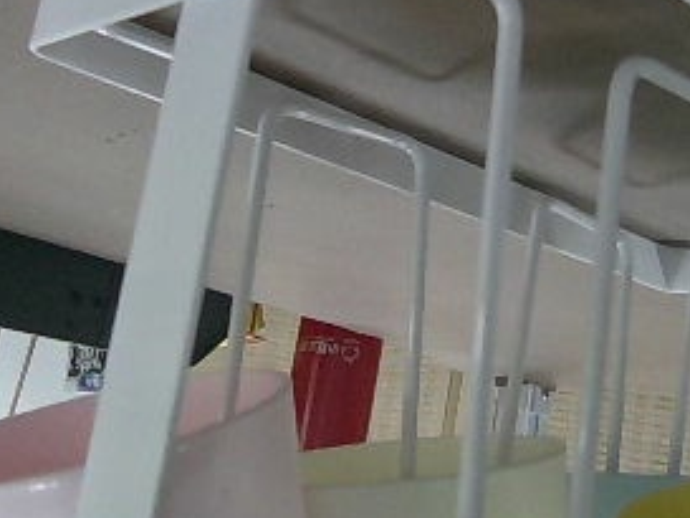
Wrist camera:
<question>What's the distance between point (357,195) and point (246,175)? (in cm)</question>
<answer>About 3.6 cm</answer>
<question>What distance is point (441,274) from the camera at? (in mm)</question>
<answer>About 497 mm</answer>
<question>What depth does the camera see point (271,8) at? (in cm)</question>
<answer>About 22.2 cm</answer>
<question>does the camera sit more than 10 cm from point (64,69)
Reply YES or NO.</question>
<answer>YES</answer>
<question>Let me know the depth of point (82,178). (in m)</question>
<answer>About 0.421 m</answer>
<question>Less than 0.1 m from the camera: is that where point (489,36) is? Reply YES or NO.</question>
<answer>NO</answer>
